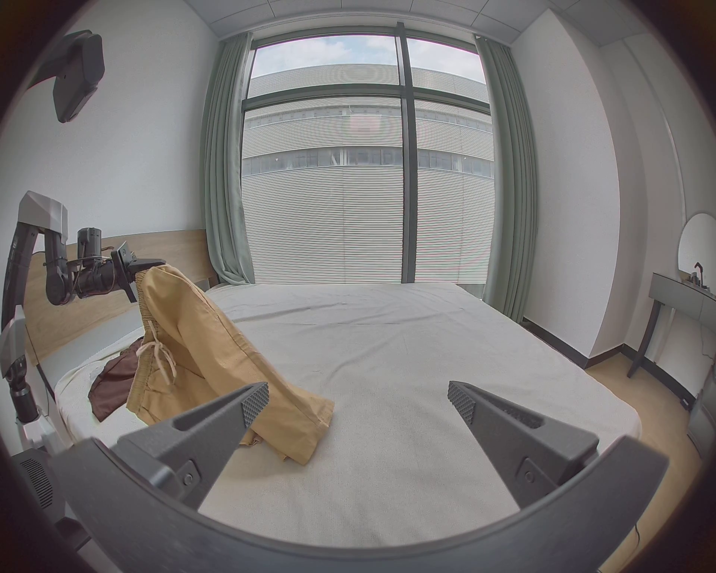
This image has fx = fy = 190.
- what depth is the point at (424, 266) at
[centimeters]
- It's about 148.8 centimeters away.
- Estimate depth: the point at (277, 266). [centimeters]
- Looks like 153.4 centimeters.
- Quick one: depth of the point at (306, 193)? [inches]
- Somewhere near 55.1 inches.
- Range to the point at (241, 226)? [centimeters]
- The camera is 135.1 centimeters from the point at (241, 226).
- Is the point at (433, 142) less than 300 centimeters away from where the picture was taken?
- Yes
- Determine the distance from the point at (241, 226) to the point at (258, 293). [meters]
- They're about 0.597 meters apart.
